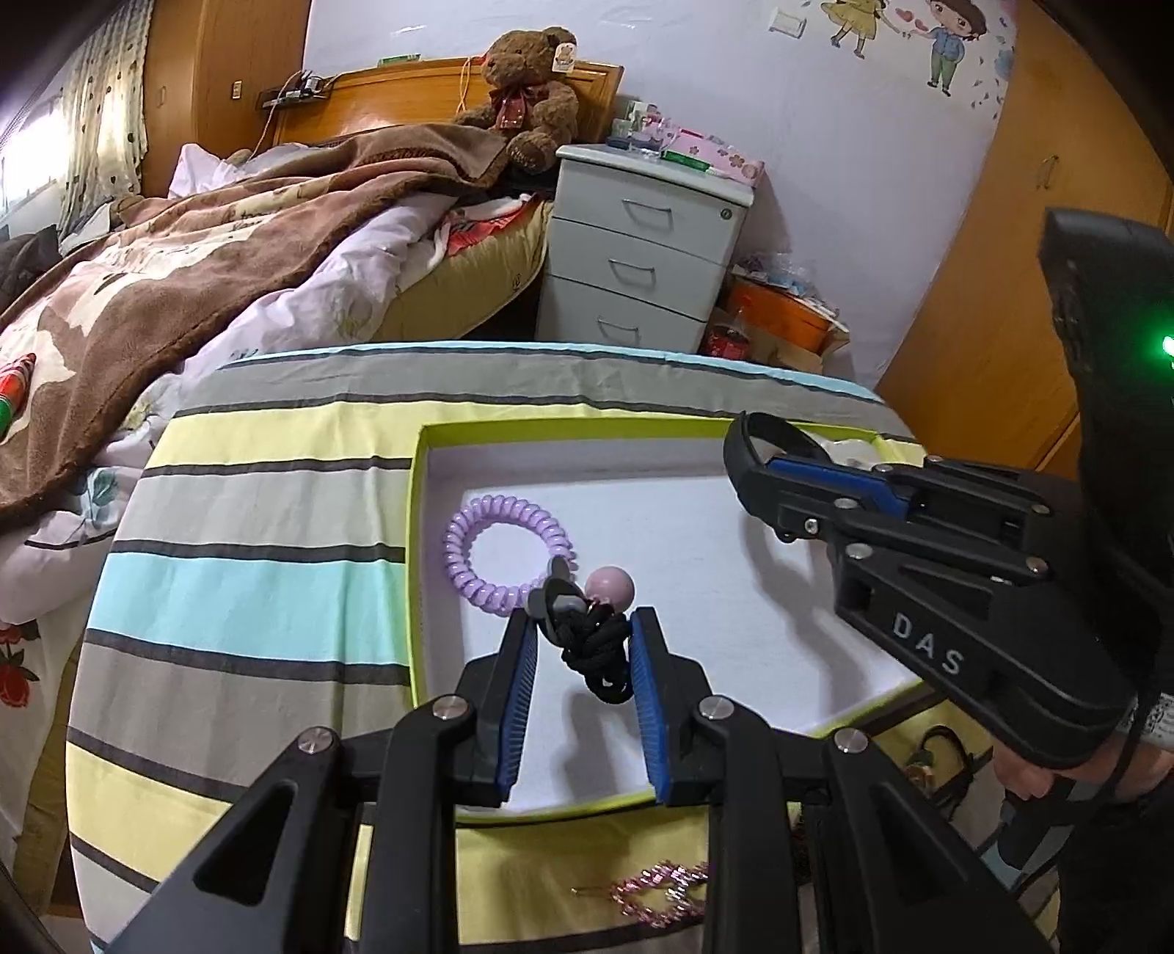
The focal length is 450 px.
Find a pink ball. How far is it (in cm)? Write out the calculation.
Location: (609, 584)
Opposite edges: (589, 575), (634, 597)
Apparent size = sqrt((634 - 589)^2 + (597 - 575)^2) = 50 px
Actual size ≈ 1.5 cm
Distance from the camera = focal length * actual size / apparent size = 450 * 1.5 / 50 = 13.5 cm
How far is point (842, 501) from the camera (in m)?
0.121
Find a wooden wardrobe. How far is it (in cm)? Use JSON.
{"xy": [960, 405], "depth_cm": 70.2}
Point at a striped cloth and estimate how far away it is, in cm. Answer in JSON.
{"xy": [250, 614], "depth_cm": 14.2}
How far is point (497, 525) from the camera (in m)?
0.190
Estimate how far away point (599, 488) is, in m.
0.213
